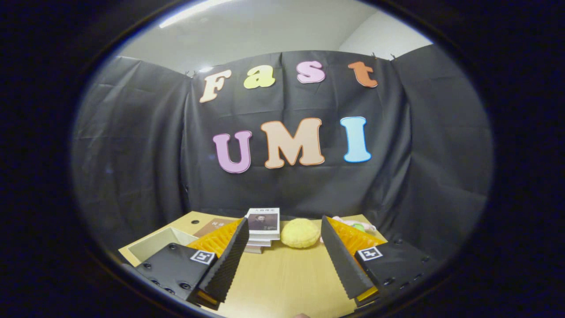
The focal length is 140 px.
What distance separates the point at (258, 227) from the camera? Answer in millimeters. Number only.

547

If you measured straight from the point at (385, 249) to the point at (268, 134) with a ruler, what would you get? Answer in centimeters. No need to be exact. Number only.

92

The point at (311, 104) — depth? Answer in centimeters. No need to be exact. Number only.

85

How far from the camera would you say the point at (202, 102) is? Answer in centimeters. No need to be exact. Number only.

102

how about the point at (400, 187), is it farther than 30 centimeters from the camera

yes

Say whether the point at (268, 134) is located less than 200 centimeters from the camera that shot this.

yes

